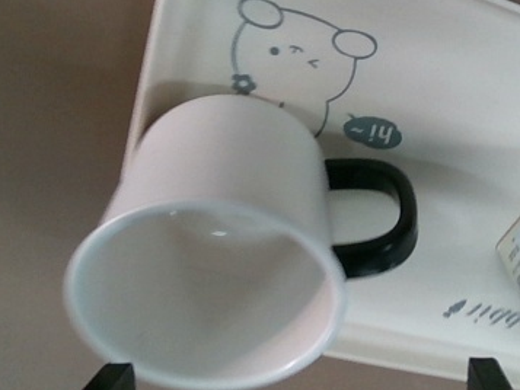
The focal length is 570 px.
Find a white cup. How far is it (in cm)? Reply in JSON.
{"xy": [213, 256], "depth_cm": 27.7}
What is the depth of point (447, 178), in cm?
28.3
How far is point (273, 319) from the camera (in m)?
0.24
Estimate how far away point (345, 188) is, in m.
0.27
